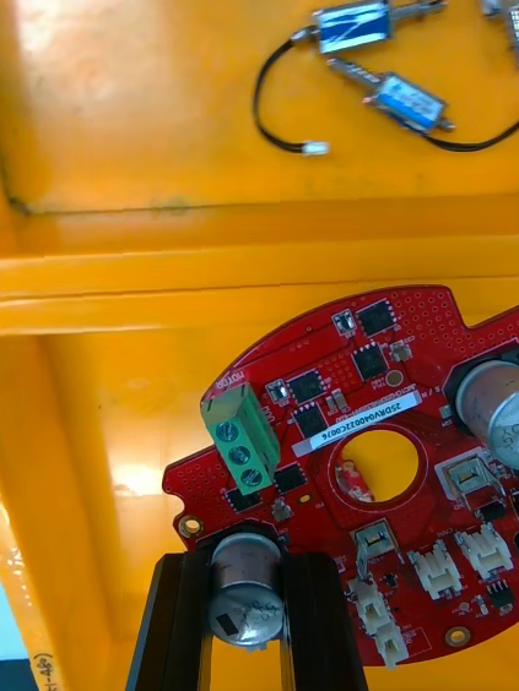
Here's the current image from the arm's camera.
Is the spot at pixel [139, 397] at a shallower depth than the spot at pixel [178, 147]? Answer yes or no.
No.
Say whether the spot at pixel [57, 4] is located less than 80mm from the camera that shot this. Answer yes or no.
No.
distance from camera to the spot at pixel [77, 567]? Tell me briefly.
Maybe 288mm.
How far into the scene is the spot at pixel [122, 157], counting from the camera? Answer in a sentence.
The depth is 216mm.
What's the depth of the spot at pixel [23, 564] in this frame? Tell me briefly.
228mm from the camera.
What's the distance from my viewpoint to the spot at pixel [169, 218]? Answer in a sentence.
The depth is 212mm.
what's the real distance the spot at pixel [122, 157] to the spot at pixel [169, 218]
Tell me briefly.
Estimated: 38mm.
